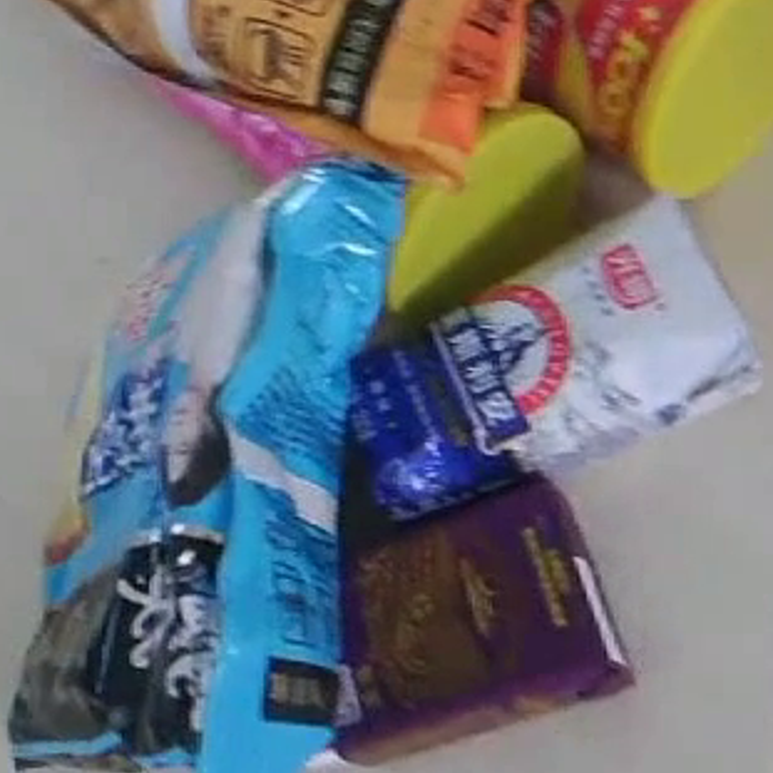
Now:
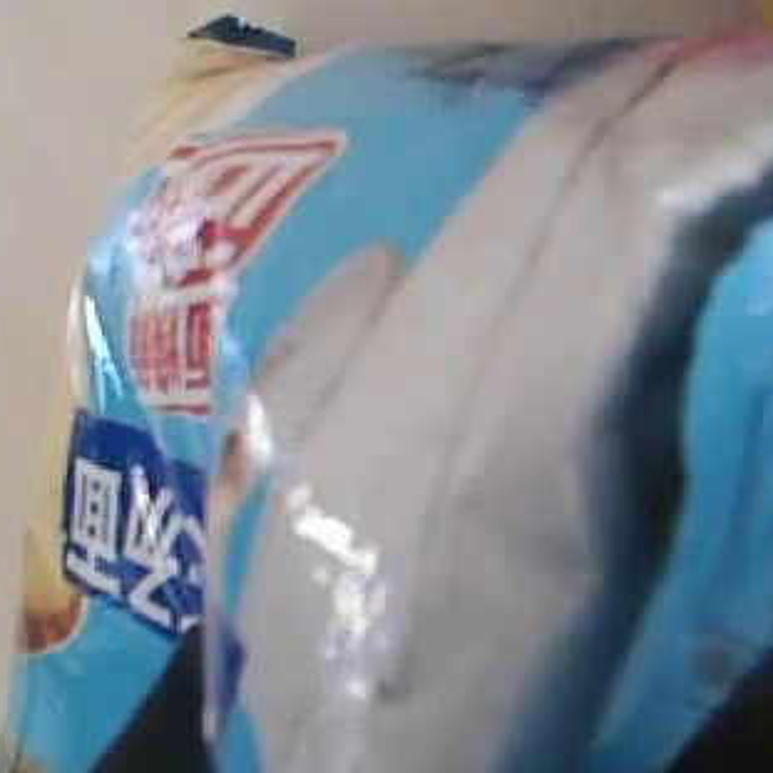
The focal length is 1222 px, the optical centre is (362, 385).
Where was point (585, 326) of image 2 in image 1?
[240, 261]
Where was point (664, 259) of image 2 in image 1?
[258, 244]
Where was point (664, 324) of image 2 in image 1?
[259, 258]
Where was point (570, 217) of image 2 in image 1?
[237, 243]
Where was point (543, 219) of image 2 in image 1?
[230, 245]
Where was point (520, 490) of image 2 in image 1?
[227, 298]
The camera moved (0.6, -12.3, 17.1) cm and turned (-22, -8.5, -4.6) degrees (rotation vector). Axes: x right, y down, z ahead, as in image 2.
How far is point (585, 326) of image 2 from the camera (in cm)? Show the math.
Match in image 1: (240, 261)
Lens distortion: small
With the camera's turn undone = (240, 261) rotated by (22, 8.5, 4.6) degrees = (452, -261)
Shift in y = -261 - 326 = -587 px
Pixels from centre = -261 - 385 = -646 px
Depth = (focal length * move down - pixels from centre * move ahead) / shift = (1222 * (-12.3) - (-646) * 17.1) / (-587) = (-15030.6 - (-11046.6)) / (-587) = -3984 / (-587) = 6.8 cm
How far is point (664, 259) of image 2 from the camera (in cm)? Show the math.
Match in image 1: (258, 244)
Lens distortion: small
With the camera's turn undone = (258, 244) rotated by (22, 8.5, 4.6) degrees = (474, -282)
Shift in y = -282 - 259 = -541 px
Pixels from centre = -282 - 385 = -667 px
Depth = (focal length * move down - pixels from centre * move ahead) / shift = (1222 * (-12.3) - (-667) * 17.1) / (-541) = (-15030.6 - (-11405.7)) / (-541) = -3624.9 / (-541) = 6.7 cm
